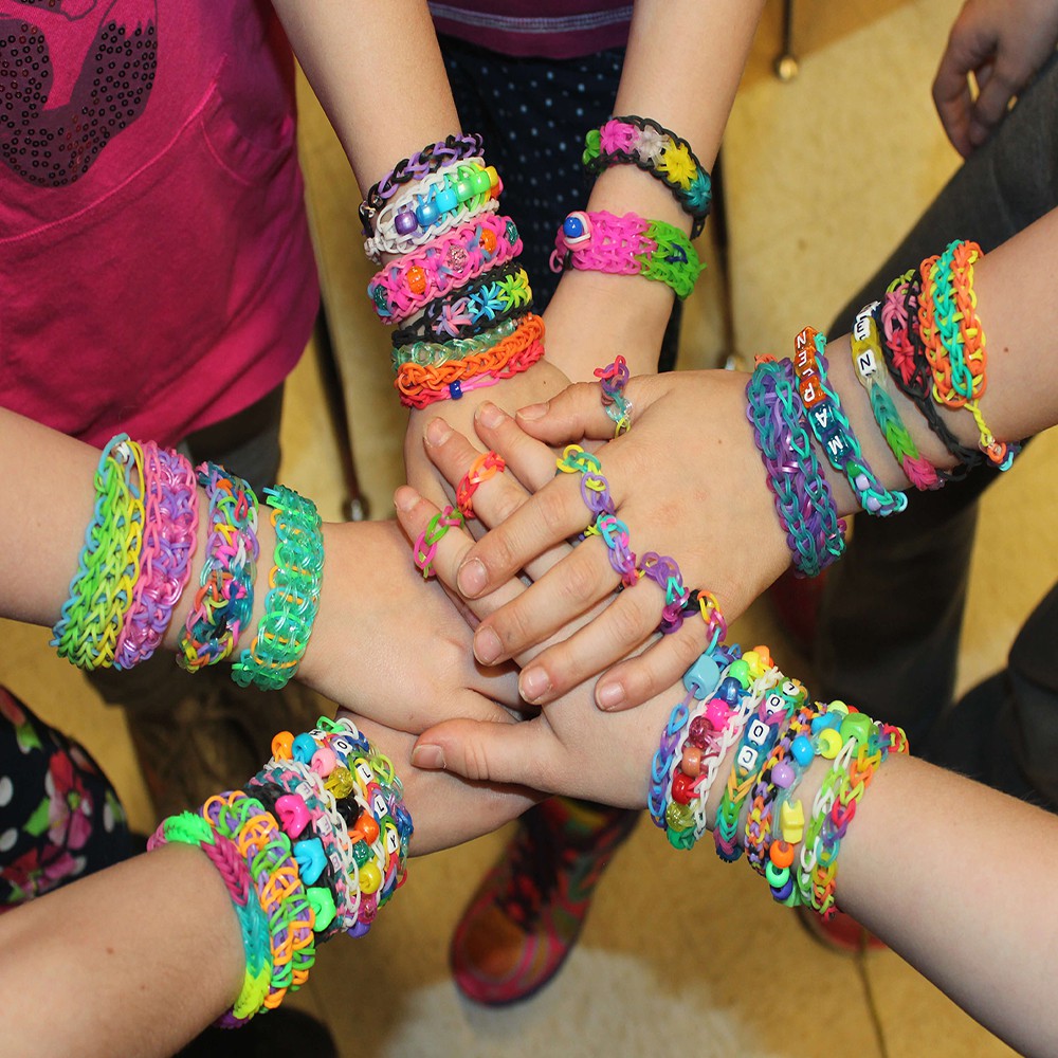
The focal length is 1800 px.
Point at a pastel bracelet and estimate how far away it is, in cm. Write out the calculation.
Position in the image: (287, 595)
Opposite edges: (268, 690), (304, 497)
Span in pixels = sqrt((304 - 268)**2 + (690 - 497)**2) = 196 px
Physical span ~ 5.2 cm
Depth = focal length * physical span / span in pixels = 1800 * 5.2 / 196 = 47.8 cm
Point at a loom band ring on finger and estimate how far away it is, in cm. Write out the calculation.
Position in the image: (434, 537)
Opposite edges: (417, 568), (452, 507)
Span in pixels = sqrt((452 - 417)**2 + (568 - 507)**2) = 70 px
Physical span ~ 1.9 cm
Depth = focal length * physical span / span in pixels = 1800 * 1.9 / 70 = 48.9 cm
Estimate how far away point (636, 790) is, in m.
0.469
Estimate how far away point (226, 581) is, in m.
0.452
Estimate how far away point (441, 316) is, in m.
0.490
